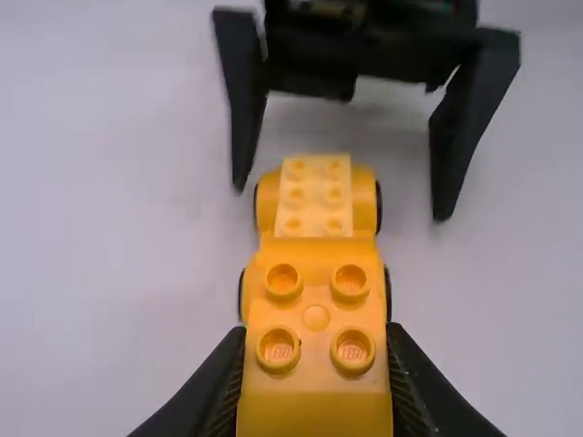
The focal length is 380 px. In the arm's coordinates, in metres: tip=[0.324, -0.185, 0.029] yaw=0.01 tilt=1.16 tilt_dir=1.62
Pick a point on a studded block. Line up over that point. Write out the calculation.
Studded block: pixel (316, 314)
Going straight down, the gripper lands at: (319, 346)
Offset right in the image ≈ 0.000 m
Offset up in the image ≈ 0.003 m
Image right, in the arm's axes = (cos(yaw), sin(yaw)) = (cos(0.01), sin(0.01)) = (1.000, 0.010)
Image up, in the arm's axes = (-sin(yaw), cos(yaw)) = (-0.010, 1.000)
Move = offset right × image right + offset up × image up = 0.000 × (1.000, 0.010) + 0.003 × (-0.010, 1.000) = (0.000, 0.003) m
Goal = tip + move = (0.324, -0.185) + (0.000, 0.003) = (0.324, -0.182) m
Distance to move = √(0.000² + 0.003²) = 0.003 m
Lined up before moving (within 0.02 m)? 0.003 < 0.02, so yes
